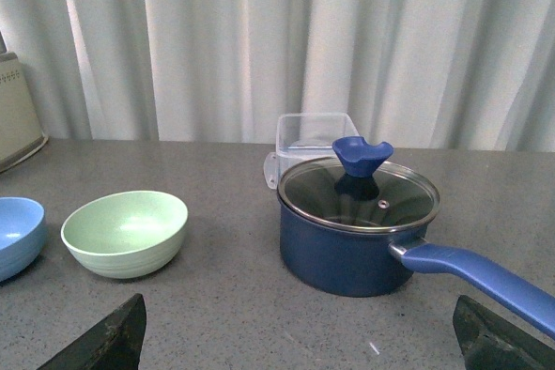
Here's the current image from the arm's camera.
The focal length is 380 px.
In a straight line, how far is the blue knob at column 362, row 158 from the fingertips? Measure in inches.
11.1 in
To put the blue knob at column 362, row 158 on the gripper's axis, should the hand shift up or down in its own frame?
Down
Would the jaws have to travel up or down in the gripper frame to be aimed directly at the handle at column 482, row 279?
Down
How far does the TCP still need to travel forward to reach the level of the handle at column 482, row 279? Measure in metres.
0.130 m
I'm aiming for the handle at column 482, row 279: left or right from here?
Right
